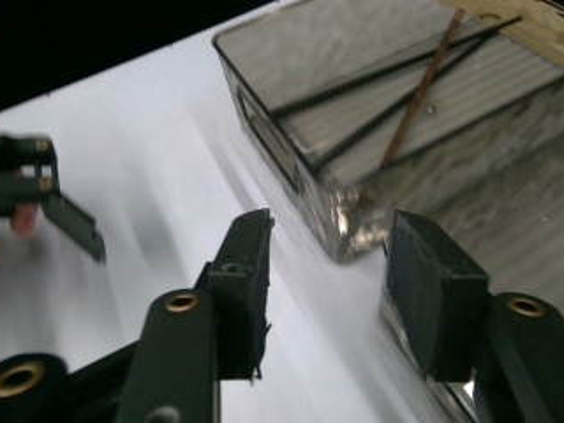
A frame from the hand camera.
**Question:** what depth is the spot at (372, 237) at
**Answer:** Maybe 21.4 cm.

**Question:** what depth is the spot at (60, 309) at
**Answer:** Maybe 24.3 cm.

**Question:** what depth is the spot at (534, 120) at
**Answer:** Maybe 19.8 cm.

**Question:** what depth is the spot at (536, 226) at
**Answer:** Maybe 22.3 cm.

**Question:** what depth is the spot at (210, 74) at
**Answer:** Maybe 35.9 cm.

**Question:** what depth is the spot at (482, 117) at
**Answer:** Maybe 17.7 cm.

